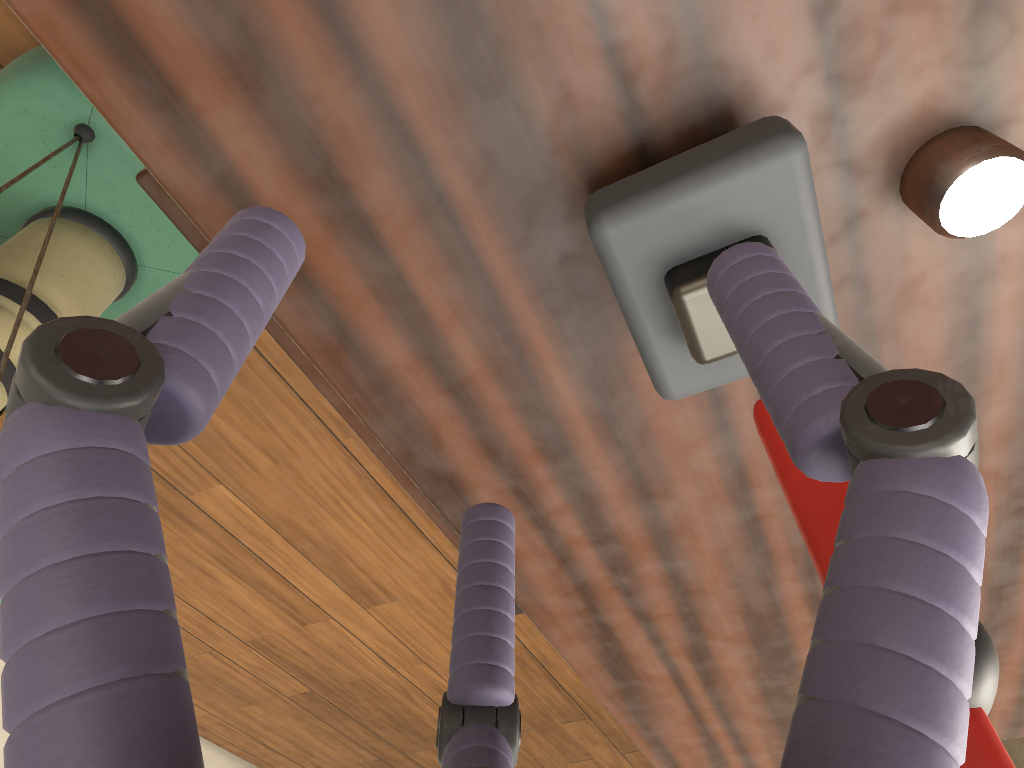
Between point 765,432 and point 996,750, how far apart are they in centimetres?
13.2

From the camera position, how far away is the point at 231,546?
192.1 centimetres

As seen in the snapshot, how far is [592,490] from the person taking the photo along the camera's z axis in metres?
0.579

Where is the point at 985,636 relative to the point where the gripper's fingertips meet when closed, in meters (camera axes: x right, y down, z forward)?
(0.138, 0.074, 0.051)

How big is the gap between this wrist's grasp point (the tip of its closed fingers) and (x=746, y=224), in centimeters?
26.1

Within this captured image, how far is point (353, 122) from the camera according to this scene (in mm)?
374

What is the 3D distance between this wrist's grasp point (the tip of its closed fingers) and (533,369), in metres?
0.361

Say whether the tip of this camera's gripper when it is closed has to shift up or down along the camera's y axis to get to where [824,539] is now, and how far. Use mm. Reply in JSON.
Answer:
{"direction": "down", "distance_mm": 57}

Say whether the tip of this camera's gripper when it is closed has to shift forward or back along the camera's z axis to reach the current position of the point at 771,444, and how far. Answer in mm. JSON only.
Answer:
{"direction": "forward", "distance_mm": 136}

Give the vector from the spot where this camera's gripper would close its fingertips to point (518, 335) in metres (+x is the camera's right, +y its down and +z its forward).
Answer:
(0.007, -0.035, 0.340)

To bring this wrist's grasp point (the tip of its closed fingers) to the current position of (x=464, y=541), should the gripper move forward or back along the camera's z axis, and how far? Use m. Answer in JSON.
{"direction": "forward", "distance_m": 0.024}

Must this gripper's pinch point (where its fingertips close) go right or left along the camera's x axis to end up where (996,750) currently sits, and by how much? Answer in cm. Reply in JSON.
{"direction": "right", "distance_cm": 12.9}

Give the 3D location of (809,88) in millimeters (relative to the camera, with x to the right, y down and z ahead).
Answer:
(169, -168, 360)

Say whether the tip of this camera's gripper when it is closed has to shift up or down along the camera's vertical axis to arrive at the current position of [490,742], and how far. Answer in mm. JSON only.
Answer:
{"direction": "down", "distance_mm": 70}

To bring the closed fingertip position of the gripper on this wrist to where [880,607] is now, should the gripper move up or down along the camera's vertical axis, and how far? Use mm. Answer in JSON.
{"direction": "down", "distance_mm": 23}

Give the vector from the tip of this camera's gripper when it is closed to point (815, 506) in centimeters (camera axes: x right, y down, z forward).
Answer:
(11.5, 4.7, 10.5)

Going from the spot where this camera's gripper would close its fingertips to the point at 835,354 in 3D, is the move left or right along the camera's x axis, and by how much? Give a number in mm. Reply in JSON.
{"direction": "right", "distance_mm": 47}

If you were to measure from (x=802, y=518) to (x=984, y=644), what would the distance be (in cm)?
6.8

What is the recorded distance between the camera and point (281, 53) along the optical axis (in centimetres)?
35.0
